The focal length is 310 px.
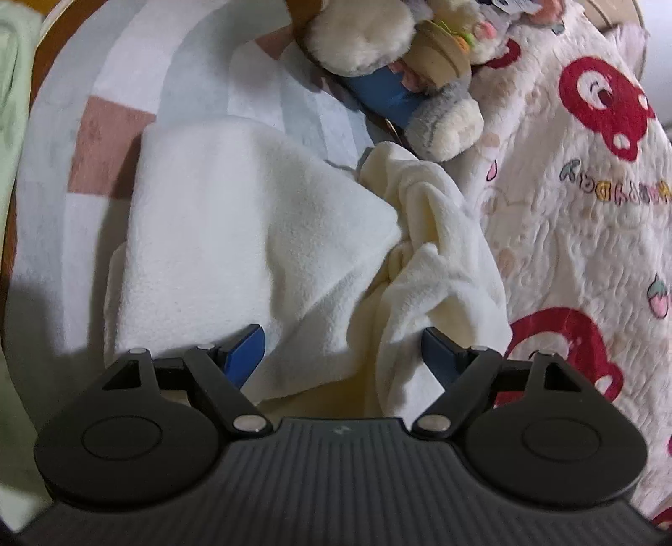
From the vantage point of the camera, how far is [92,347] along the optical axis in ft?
0.377

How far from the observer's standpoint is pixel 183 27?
17.2 cm

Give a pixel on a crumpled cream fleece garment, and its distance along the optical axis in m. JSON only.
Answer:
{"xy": [261, 235], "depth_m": 0.151}

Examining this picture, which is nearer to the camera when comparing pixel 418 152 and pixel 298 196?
pixel 298 196

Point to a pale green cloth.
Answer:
(13, 105)

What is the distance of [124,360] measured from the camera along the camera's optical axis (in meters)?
0.080

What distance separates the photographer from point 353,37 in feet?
0.878

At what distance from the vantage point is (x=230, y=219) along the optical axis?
0.143 metres

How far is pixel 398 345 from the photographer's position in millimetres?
126

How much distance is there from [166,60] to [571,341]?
612 mm

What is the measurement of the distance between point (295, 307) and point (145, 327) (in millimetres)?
68

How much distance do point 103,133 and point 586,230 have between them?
59.5 cm

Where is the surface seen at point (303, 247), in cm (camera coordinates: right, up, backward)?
(-1.7, 0.6, -14.6)

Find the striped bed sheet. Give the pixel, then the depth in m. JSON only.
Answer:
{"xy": [109, 139], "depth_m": 0.143}

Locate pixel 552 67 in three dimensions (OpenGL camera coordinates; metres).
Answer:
(0.406, 0.367, -0.411)

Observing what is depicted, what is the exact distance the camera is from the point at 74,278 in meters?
0.116

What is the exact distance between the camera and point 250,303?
0.134m

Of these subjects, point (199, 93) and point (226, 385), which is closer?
point (226, 385)

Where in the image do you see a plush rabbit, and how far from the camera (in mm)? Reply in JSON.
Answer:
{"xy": [412, 67], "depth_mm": 347}

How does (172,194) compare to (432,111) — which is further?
(432,111)

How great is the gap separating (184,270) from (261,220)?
0.170 feet
